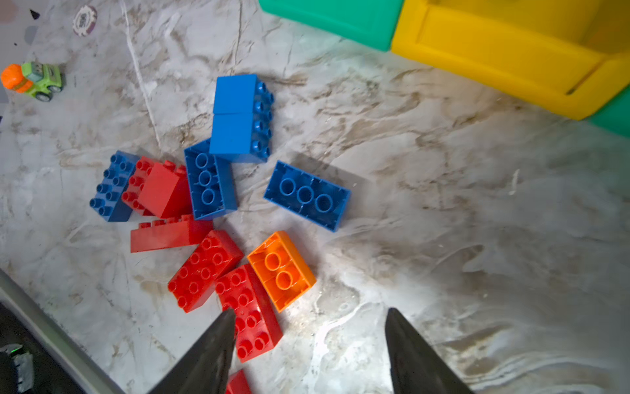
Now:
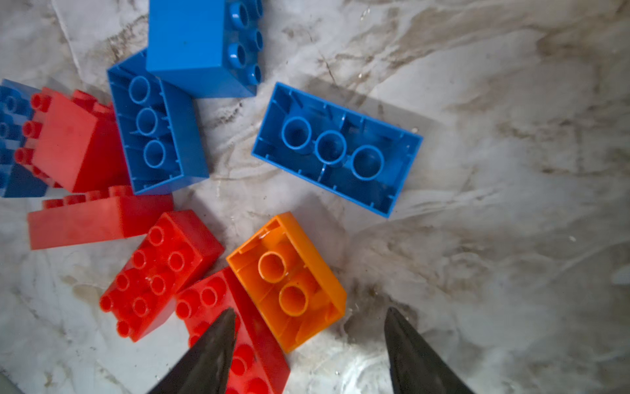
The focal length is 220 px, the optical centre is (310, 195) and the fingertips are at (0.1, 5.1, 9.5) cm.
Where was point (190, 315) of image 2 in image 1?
[224, 291]
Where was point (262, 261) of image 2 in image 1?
[267, 258]
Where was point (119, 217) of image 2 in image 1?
[188, 232]
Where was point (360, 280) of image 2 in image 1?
[326, 273]
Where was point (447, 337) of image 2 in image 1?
[377, 307]
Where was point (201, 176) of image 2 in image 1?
[233, 209]
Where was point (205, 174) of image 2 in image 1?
[235, 207]
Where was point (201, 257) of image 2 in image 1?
[231, 257]
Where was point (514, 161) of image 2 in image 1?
[408, 202]
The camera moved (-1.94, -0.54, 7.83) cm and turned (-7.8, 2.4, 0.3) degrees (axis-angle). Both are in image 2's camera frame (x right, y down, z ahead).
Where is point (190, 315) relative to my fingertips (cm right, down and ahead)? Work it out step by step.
Same point in image 1: (224, 291)
Lens distortion: small
With the camera's turn undone = (224, 291) rotated by (7.8, -2.4, -0.3) degrees = (218, 259)
Disparity in y = 259 - 315 = -56 px
Pixels from centre = 259 - 195 = 64 px
Depth = (focal length * move down - pixels from centre * move ahead) / disparity = (220 * (-0.54) - 64 * 7.83) / (-56) = (-118.8 - 501.12) / (-56) = -619.92 / (-56) = 11.1 cm
Right of the camera: about -6.0 cm
Down from the camera: about 5.6 cm
From the fingertips = (right, down, depth) - fingertips = (-6.0, 5.6, 11.1) - (0.1, 5.1, 9.5) = (-6.1, 0.5, 1.6) cm
Is that point where the fingertips would close? no
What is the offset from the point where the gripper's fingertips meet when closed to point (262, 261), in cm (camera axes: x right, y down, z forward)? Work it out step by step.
Same point in image 1: (267, 258)
Lens distortion: small, but non-square pixels can throw off triangulation
Estimated depth: about 10.0 cm
Right of the camera: about -2.2 cm
Down from the camera: about 2.8 cm
From the fingertips = (right, down, depth) - fingertips = (-2.2, 2.8, 10.0) - (0.1, 5.1, 9.5) = (-2.3, -2.3, 0.5) cm
Is that point where the fingertips would close? no
